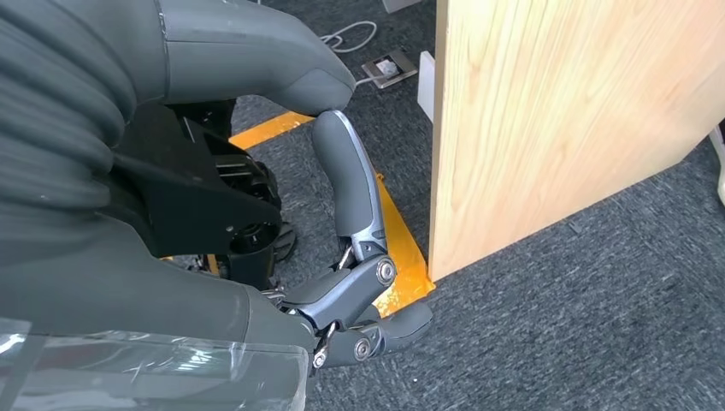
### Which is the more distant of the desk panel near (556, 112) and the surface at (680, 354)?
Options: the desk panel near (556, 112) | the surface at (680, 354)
the surface at (680, 354)

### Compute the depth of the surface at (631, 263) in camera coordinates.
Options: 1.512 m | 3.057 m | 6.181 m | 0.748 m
0.748 m

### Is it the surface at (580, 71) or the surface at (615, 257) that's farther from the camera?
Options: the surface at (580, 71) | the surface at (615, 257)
the surface at (615, 257)

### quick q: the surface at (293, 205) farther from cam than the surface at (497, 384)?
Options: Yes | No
Yes

